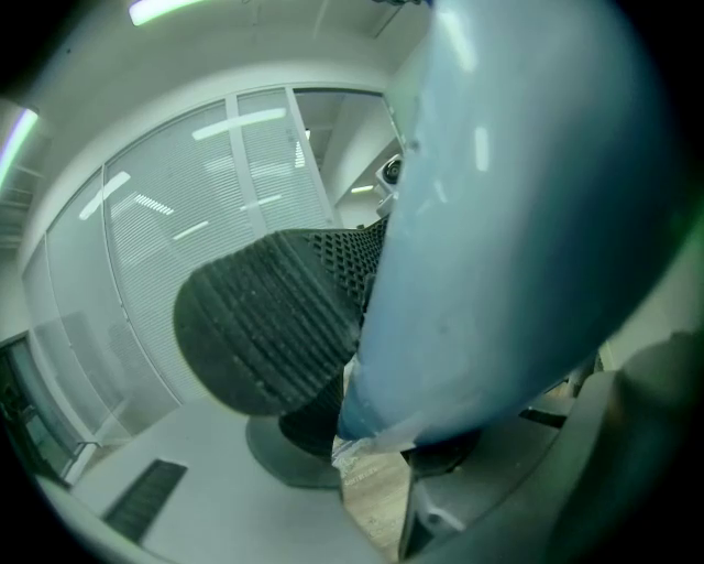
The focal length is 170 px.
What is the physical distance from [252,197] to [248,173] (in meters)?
0.180

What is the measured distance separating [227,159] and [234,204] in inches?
13.56

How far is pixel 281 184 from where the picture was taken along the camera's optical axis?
0.982 m

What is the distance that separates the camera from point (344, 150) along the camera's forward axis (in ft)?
9.621

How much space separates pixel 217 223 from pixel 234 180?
0.307 m

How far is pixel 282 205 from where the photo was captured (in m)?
1.009

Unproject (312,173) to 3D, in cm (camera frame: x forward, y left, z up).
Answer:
(105.2, 29.9, 77.8)

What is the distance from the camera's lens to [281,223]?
1024 millimetres

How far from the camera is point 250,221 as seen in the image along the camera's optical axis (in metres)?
0.942

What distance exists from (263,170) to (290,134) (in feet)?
1.163

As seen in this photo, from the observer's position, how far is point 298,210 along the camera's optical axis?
3.470 ft

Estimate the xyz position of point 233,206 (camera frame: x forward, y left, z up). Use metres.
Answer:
(0.885, 0.783, 0.489)

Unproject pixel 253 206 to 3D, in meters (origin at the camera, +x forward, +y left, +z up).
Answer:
(0.935, 0.660, 0.493)

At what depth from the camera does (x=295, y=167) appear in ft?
3.280

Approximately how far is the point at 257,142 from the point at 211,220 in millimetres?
629

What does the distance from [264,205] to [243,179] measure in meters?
0.241

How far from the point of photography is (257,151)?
2.870 ft

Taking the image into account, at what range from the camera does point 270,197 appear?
96.9 cm
